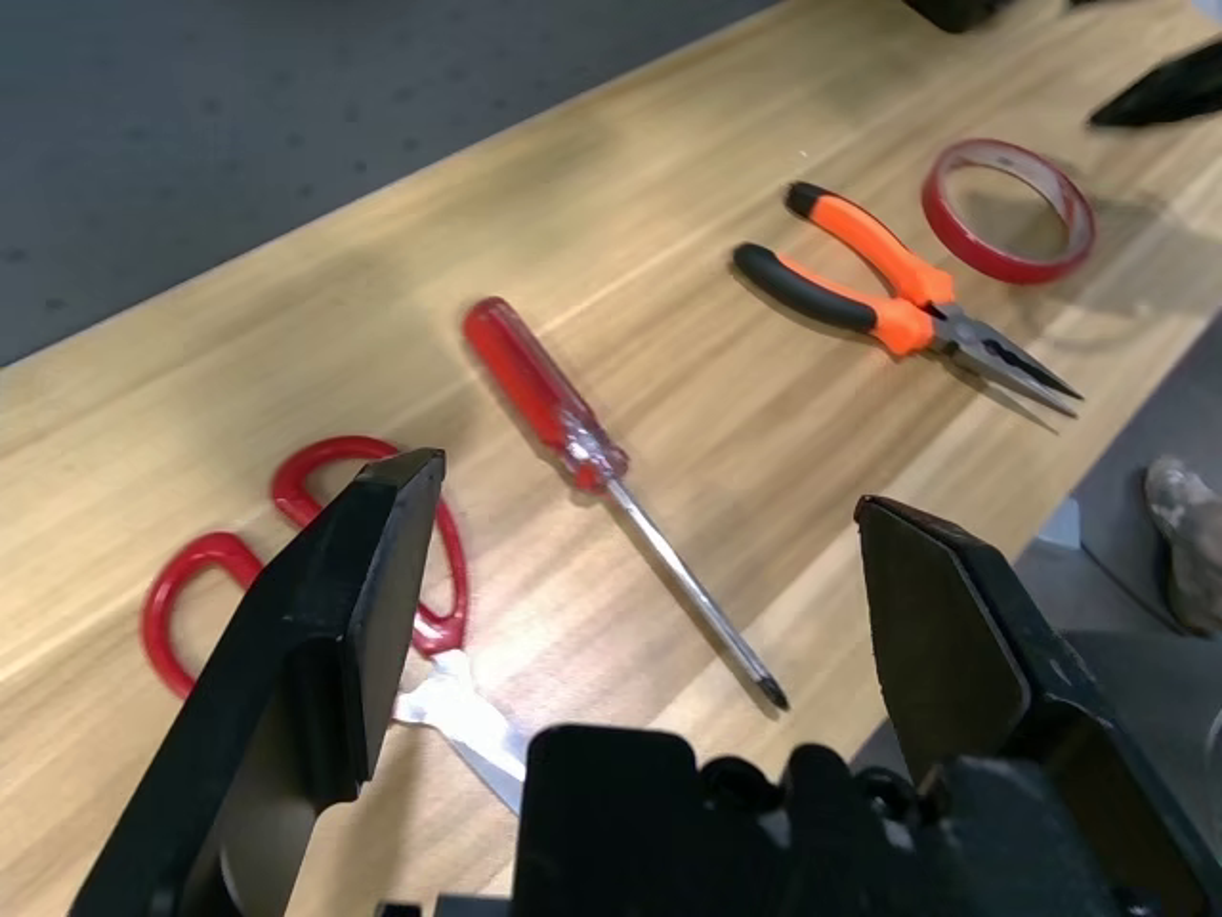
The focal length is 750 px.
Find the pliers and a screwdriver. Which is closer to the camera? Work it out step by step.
Pliers: pixel (913, 319), depth ~ 31.6 cm
Screwdriver: pixel (566, 425), depth ~ 27.4 cm
Compare the depths: 27.4 < 31.6
Closer to the camera: screwdriver
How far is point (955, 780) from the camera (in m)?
0.064
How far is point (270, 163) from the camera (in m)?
0.268
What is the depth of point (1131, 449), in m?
1.018
